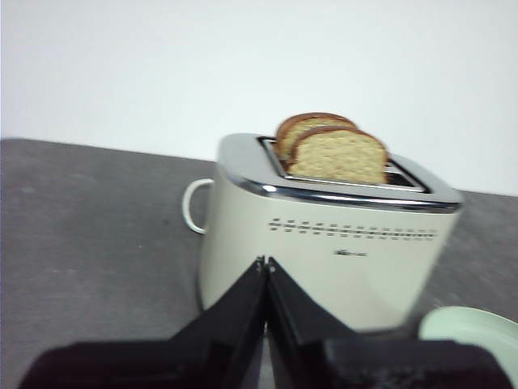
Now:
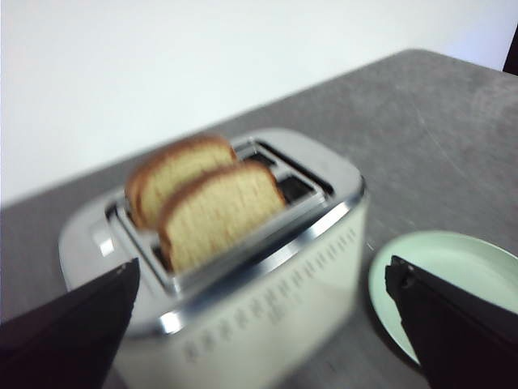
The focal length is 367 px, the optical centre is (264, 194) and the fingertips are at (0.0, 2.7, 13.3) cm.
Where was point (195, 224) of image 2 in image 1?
[317, 153]
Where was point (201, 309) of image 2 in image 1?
[296, 195]
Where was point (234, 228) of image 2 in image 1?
[340, 174]
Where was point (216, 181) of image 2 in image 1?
[345, 134]
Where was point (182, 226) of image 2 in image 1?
[308, 149]
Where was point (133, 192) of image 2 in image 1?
[281, 129]
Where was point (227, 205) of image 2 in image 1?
[344, 155]
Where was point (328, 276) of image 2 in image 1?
[396, 257]
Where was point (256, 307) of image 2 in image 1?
[332, 228]
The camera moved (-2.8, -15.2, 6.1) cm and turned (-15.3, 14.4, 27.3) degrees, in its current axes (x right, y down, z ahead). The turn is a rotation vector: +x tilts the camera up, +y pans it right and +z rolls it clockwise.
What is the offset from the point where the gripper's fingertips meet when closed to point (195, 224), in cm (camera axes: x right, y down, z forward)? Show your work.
Match in image 1: (317, 153)
Lens distortion: small
Corrected for the turn = (317, 153) rotated by (15.3, -14.4, -27.3) degrees = (177, 52)
Disparity in y = 52 - 224 = -172 px
Pixels from centre = 52 - 194 = -142 px
Depth = (focal length · move down - pixels from centre · move ahead) / disparity = (367 · (-15.2) - (-142) · 6.1) / (-172) = (-5578.4 - (-866.2)) / (-172) = -4712.2 / (-172) = 27.4 cm
Right of the camera = (x - centre x) · depth / focal length = (195 - 264) · 27.4 / 367 = -5.2 cm
Down from the camera = (y - centre y) · depth / focal length = (224 - 194) · 27.4 / 367 = 2.2 cm
From the fingertips = (right, down, depth) - fingertips = (-5.2, 2.2, 27.4) - (0.0, 2.7, 13.3) = (-5.2, -0.5, 14.1) cm
Would closing now pinch that exact spot? no
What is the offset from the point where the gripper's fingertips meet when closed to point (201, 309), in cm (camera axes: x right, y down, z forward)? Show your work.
Match in image 1: (296, 195)
Lens distortion: small
Corrected for the turn = (296, 195) rotated by (15.3, -14.4, -27.3) degrees = (178, 104)
Disparity in y = 104 - 309 = -205 px
Pixels from centre = 104 - 194 = -90 px
Depth = (focal length · move down - pixels from centre · move ahead) / disparity = (367 · (-15.2) - (-90) · 6.1) / (-205) = (-5578.4 - (-549)) / (-205) = -5029.4 / (-205) = 24.5 cm
Right of the camera = (x - centre x) · depth / focal length = (201 - 264) · 24.5 / 367 = -4.2 cm
Down from the camera = (y - centre y) · depth / focal length = (309 - 194) · 24.5 / 367 = 7.7 cm
From the fingertips = (right, down, depth) - fingertips = (-4.2, 7.7, 24.5) - (0.0, 2.7, 13.3) = (-4.2, 5.0, 11.2) cm
Would closing now pinch that exact spot? no
